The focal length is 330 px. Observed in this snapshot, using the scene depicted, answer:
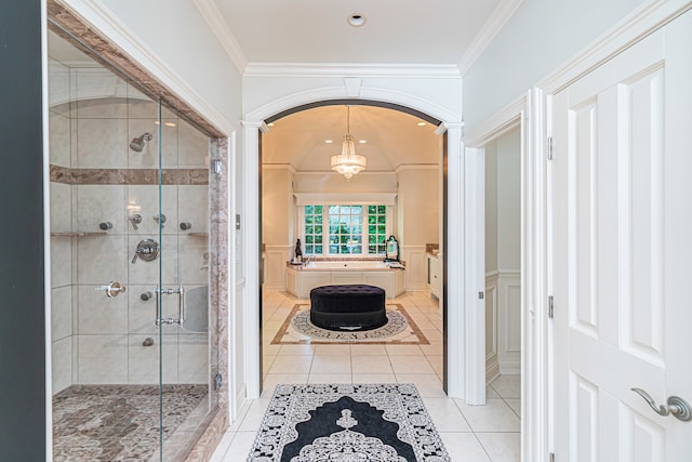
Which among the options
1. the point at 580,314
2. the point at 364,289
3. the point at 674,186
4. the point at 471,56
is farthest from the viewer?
the point at 364,289

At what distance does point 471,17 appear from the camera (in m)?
2.16

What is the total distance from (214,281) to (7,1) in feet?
6.49

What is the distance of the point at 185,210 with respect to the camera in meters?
2.49

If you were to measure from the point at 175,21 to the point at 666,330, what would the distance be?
2387 millimetres

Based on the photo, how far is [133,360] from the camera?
2.40 metres

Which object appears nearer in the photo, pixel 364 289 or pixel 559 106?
pixel 559 106

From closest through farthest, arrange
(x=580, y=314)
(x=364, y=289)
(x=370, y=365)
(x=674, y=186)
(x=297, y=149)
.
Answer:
(x=674, y=186) < (x=580, y=314) < (x=370, y=365) < (x=364, y=289) < (x=297, y=149)

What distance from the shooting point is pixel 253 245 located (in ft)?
9.21

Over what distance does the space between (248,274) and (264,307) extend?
128 inches

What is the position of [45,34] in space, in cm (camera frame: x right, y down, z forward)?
(-80, -53, 89)

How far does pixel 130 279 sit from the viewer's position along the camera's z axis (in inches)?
96.0

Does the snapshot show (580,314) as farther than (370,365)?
No

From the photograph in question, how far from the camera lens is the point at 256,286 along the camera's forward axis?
283 cm

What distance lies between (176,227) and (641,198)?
2.63 m

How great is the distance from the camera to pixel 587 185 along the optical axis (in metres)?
1.37

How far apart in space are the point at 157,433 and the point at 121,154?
1906 millimetres

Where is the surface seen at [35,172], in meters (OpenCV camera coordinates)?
(-0.73, -0.14, 0.78)

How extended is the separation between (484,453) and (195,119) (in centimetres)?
282

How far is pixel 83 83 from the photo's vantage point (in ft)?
6.63

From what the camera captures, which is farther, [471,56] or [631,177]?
[471,56]

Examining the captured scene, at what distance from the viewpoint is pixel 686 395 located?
0.98 metres

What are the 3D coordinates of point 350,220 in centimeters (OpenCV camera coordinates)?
(12, -26, 787)
